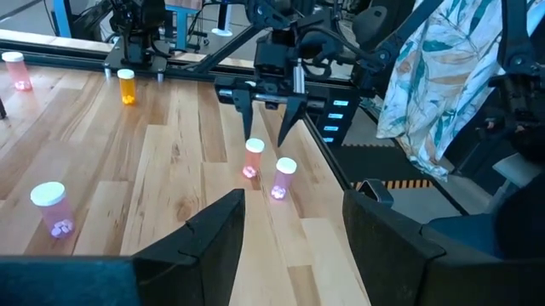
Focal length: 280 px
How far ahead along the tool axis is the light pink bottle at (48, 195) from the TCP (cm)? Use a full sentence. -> The forward distance from the fingertips along the gripper's axis to the light pink bottle at (48, 195) is 14.0cm.
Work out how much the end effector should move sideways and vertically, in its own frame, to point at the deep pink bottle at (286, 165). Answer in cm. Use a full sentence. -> To line the gripper up with the deep pink bottle at (286, 165) in its own frame, it should move 0.6cm right and 8.8cm down.
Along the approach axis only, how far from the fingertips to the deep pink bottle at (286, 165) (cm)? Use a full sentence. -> The approach-axis offset between the TCP and the deep pink bottle at (286, 165) is 25.6cm.
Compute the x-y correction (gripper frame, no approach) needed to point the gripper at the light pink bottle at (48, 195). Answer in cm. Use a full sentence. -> The in-plane displacement from the gripper axis to the light pink bottle at (48, 195) amounts to 23.2cm left and 7.2cm down.
